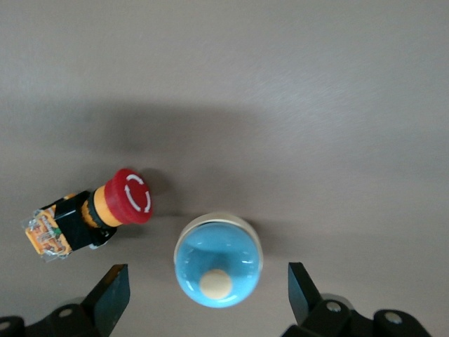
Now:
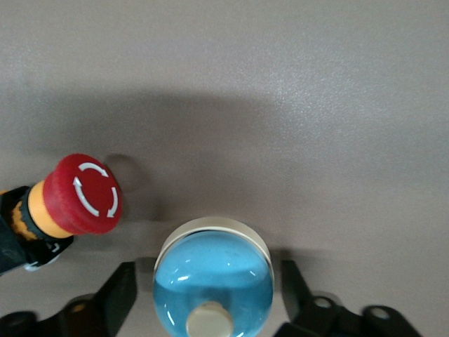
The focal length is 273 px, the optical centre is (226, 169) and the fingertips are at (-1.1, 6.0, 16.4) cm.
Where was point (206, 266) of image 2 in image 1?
[213, 247]
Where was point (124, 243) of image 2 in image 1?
[153, 232]
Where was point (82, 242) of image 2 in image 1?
[122, 231]
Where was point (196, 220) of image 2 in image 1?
[206, 215]
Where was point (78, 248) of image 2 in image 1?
[119, 236]
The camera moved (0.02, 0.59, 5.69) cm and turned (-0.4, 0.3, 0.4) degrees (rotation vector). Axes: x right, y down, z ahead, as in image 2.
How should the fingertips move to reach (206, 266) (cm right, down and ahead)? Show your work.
Same point in image 1: (213, 247)
Lens distortion: small
With the camera's turn undone = (213, 247) rotated by (0.4, -0.3, -0.4) degrees = (212, 245)
Disparity in y = 245 - 266 = -21 px
Pixels from centre = 245 - 169 = 76 px
Depth = (focal length * move down - pixels from centre * move ahead) / disparity = (273 * 0.59 - 76 * 5.69) / (-21) = (161.07 - 432.44) / (-21) = -271.37 / (-21) = 12.9 cm
Right of the camera = (x - centre x) * depth / focal length = (206 - 226) * 12.9 / 273 = -0.9 cm
Down from the camera = (y - centre y) * depth / focal length = (266 - 169) * 12.9 / 273 = 4.6 cm
From the fingertips = (right, down, depth) - fingertips = (-0.9, 4.6, 12.9) - (-1.1, 6.0, 16.4) = (0.2, -1.4, -3.5) cm
Between the fingers? maybe
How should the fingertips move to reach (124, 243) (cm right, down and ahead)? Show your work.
Same point in image 1: (153, 232)
Lens distortion: small
With the camera's turn undone = (153, 232) rotated by (0.4, -0.3, -0.4) degrees = (152, 231)
Disparity in x = 152 - 124 = 28 px
Pixels from centre = 152 - 226 = -74 px
Depth = (focal length * move right - pixels from centre * move ahead) / disparity = (273 * 0.02 - (-74) * 5.69) / 28 = (5.46 - (-421.06)) / 28 = 426.52 / 28 = 15.2 cm
Right of the camera = (x - centre x) * depth / focal length = (124 - 226) * 15.2 / 273 = -5.7 cm
Down from the camera = (y - centre y) * depth / focal length = (243 - 169) * 15.2 / 273 = 4.1 cm
From the fingertips = (right, down, depth) - fingertips = (-5.7, 4.1, 15.2) - (-1.1, 6.0, 16.4) = (-4.6, -1.9, -1.2) cm
Between the fingers? no
